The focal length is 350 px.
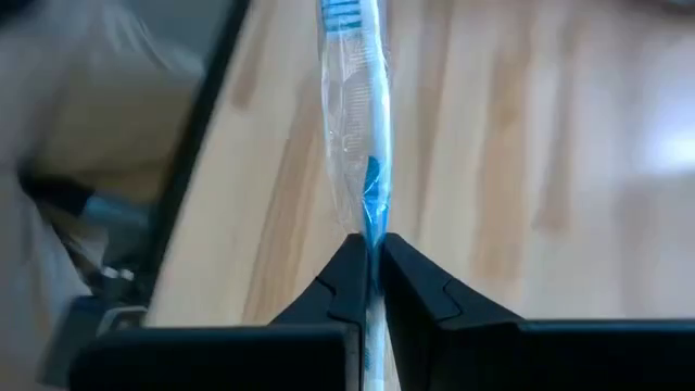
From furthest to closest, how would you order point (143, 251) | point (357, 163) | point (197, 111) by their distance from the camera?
point (197, 111) → point (143, 251) → point (357, 163)

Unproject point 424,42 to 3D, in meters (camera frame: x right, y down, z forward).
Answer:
(0.071, -0.136, 0.321)

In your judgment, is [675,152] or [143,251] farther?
[675,152]

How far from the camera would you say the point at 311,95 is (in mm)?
295

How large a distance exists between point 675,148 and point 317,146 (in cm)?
33.4

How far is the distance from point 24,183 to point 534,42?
1.453 feet

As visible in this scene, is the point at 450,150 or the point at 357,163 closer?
the point at 357,163

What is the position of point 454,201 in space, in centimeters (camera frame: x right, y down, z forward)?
(8.8, 0.8, 28.8)

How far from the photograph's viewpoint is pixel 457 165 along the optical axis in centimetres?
29.6

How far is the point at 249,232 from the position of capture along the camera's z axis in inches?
10.36

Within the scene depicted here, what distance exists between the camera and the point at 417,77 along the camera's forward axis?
1.022 ft

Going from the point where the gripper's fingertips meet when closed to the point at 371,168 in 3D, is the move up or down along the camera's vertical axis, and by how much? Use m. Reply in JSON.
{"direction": "up", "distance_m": 0.025}

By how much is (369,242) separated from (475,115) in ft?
0.815

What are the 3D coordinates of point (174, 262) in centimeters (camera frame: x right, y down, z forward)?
(-12.3, 5.0, 25.3)

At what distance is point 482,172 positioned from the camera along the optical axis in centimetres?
29.7

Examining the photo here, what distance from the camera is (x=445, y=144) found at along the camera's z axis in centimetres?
29.9

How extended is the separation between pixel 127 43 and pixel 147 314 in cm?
21.6

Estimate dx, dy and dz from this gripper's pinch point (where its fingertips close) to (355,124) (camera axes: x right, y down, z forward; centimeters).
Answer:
(-0.7, -4.0, 0.3)

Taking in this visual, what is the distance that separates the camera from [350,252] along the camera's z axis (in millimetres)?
91

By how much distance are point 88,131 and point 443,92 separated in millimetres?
289

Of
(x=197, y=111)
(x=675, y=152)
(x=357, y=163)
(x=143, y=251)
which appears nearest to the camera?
(x=357, y=163)

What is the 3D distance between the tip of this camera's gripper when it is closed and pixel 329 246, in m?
0.162

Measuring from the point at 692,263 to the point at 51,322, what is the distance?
0.499 meters

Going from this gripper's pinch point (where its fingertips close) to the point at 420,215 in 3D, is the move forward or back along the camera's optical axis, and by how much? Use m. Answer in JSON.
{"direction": "forward", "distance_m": 0.173}

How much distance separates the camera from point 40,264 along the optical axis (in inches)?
9.51

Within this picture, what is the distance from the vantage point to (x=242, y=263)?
0.845ft
